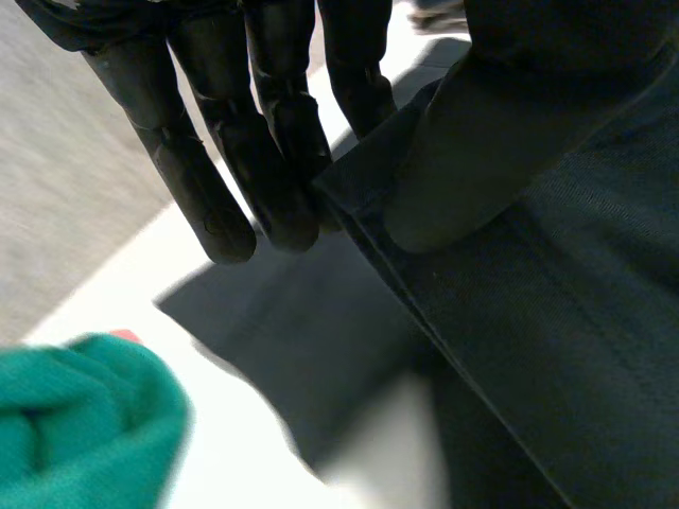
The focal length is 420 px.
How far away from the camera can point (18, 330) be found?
61.2 cm

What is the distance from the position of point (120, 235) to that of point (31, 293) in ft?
0.483

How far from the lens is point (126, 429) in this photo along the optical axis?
11.91 inches

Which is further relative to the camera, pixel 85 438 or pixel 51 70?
pixel 51 70

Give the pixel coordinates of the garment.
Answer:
(552, 351)

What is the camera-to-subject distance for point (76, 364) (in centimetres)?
32.6

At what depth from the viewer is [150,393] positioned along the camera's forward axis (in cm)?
33.3

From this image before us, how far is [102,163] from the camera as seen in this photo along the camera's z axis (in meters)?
0.633

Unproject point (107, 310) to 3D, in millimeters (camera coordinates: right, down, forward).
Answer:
(-300, 67, 533)

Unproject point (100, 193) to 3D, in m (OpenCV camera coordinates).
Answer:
(-0.372, -0.100, 0.640)

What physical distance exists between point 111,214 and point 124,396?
1.396 feet

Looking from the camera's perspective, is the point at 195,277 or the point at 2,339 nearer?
the point at 195,277

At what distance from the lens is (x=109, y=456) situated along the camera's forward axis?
10.62 inches

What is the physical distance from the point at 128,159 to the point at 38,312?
0.269m

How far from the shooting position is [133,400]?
0.323 metres

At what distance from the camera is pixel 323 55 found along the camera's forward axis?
2.706ft

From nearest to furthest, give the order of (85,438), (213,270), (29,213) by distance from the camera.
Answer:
(85,438) → (213,270) → (29,213)

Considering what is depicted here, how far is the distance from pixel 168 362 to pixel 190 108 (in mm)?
478
